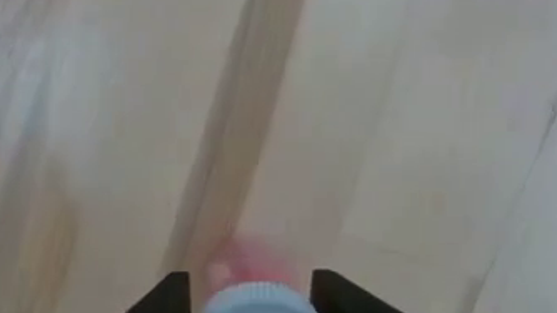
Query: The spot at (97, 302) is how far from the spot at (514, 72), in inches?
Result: That's roughly 4.9 inches.
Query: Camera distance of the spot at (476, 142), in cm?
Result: About 15.1 centimetres.
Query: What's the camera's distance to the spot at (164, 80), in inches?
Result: Depth: 5.4 inches.
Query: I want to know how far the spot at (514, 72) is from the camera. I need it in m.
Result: It's about 0.152 metres away.
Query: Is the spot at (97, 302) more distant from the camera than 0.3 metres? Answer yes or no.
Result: no
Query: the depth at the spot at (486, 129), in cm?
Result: It's roughly 15.1 centimetres from the lens.
